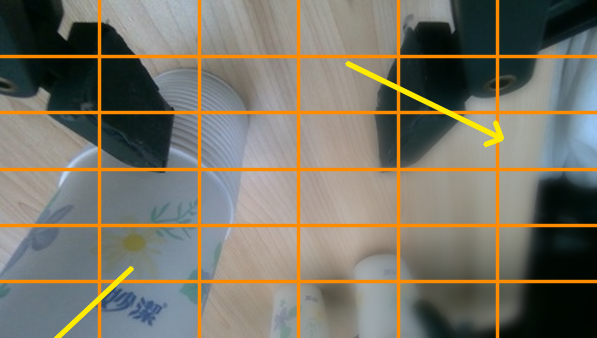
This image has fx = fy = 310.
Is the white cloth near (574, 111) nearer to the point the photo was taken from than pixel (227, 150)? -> Nope.
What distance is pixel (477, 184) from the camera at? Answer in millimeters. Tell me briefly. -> The distance from the camera to pixel (477, 184) is 267mm.
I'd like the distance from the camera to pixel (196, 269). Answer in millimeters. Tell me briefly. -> Pixel (196, 269) has a depth from the camera of 103mm.
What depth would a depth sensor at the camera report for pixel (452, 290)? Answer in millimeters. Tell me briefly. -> The distance between the lens and pixel (452, 290) is 356mm.
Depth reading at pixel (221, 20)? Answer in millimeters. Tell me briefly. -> Looking through the camera, pixel (221, 20) is about 180mm away.
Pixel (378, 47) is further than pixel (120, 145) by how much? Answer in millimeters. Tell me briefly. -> The additional distance from the camera to pixel (378, 47), beyond pixel (120, 145), is 119mm.
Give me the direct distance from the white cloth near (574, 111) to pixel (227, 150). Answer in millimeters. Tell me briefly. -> The 3D distance between the white cloth near (574, 111) and pixel (227, 150) comes to 248mm.
